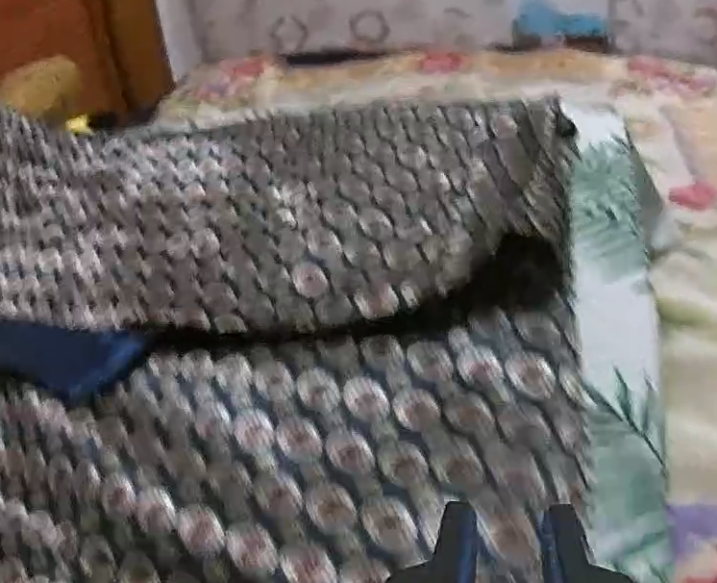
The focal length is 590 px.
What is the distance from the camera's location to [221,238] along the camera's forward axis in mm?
307

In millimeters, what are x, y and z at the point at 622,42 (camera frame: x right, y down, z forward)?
(867, -908, 1802)

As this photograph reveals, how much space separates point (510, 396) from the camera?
0.193 meters

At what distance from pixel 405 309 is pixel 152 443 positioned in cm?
11.2

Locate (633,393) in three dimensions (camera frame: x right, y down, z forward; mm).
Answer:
(97, 35, 190)

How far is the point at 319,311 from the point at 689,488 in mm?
358

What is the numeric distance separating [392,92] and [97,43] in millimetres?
792

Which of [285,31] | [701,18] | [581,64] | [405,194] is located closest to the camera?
[405,194]

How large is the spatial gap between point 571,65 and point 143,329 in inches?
50.80

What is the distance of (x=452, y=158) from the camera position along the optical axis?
0.315m

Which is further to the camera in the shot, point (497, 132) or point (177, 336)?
point (497, 132)

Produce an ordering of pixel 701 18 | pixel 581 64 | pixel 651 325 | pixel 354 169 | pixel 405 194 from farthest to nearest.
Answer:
pixel 701 18, pixel 581 64, pixel 354 169, pixel 405 194, pixel 651 325

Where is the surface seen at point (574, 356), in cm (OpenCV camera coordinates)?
(7.9, 2.3, 20.6)

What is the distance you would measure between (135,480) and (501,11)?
2086 millimetres

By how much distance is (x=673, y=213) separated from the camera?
28.98 inches

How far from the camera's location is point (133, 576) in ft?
0.536

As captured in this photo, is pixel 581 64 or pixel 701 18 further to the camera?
pixel 701 18

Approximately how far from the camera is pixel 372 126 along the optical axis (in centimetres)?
37.3

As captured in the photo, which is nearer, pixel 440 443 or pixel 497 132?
pixel 440 443

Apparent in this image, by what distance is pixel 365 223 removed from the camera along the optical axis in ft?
0.930

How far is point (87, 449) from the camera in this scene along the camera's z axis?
0.689 ft

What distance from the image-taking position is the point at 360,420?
19.9 cm

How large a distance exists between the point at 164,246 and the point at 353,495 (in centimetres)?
19.4
